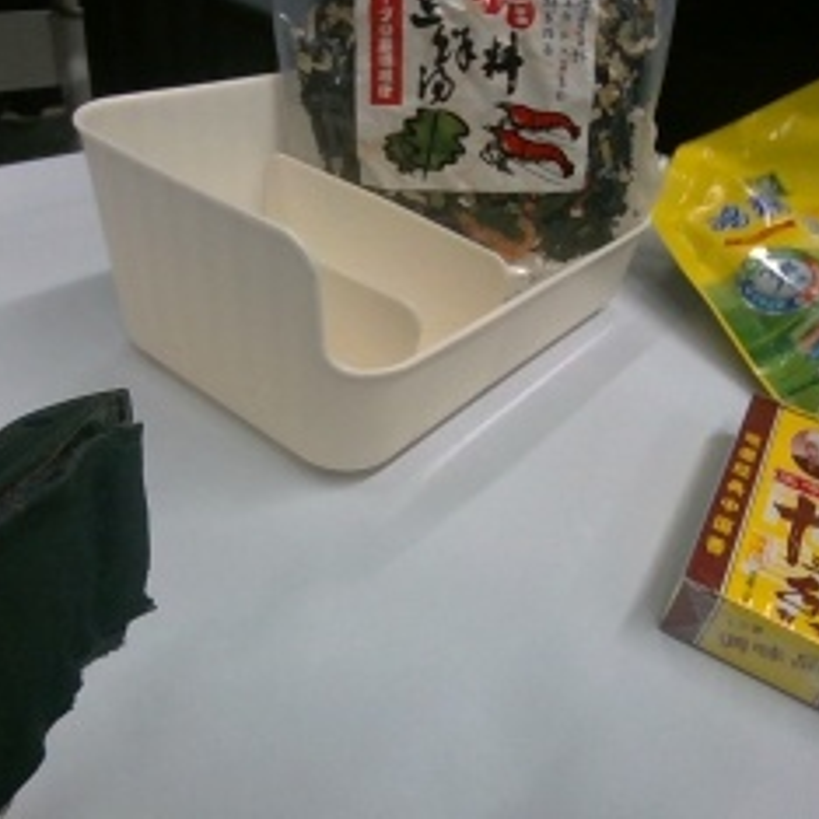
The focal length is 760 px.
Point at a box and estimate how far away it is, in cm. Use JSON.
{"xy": [358, 337], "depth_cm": 25.7}
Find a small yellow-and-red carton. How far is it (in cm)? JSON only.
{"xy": [782, 607], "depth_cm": 21.5}
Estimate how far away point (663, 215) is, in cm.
41.0
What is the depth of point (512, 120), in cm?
31.7
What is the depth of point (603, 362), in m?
0.35
